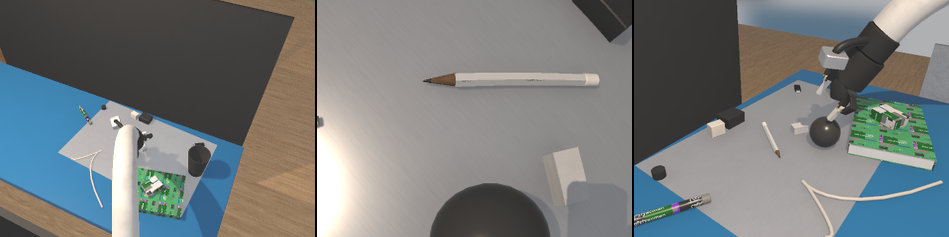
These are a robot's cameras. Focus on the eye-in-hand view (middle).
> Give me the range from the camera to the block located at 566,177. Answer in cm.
19.1 centimetres
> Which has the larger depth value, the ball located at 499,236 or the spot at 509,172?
The spot at 509,172
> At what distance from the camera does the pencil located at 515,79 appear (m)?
0.211 metres
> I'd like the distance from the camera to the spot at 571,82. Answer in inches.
8.8 inches
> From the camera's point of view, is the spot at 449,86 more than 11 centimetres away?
Yes
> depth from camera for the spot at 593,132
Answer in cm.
22.5 centimetres
